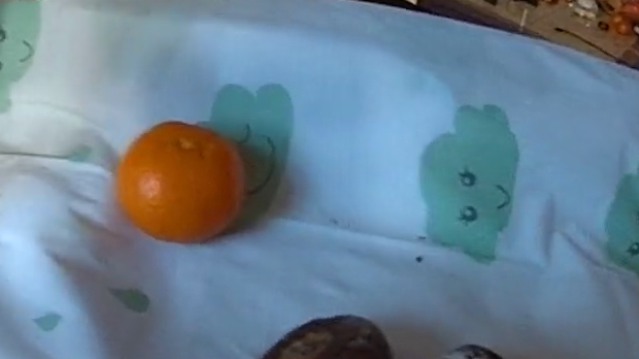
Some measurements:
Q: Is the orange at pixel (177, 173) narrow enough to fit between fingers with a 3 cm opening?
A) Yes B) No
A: B)
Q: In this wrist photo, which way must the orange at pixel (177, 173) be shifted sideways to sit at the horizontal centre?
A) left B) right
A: B)
